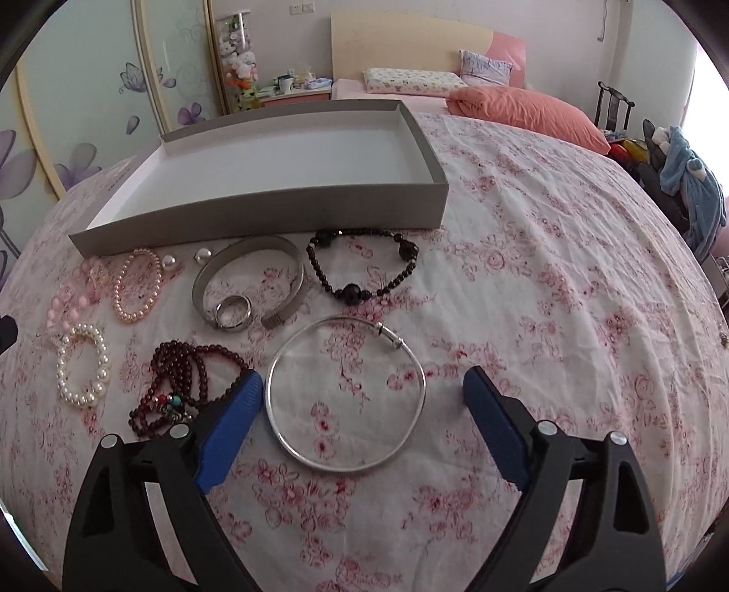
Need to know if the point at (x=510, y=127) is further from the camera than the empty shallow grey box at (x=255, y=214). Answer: yep
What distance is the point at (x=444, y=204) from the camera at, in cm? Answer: 16.9
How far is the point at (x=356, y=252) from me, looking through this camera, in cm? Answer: 17.0
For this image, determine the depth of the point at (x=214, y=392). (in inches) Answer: 4.6
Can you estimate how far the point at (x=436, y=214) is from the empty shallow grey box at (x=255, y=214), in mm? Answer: 118
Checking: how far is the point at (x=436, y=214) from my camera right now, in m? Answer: 0.175
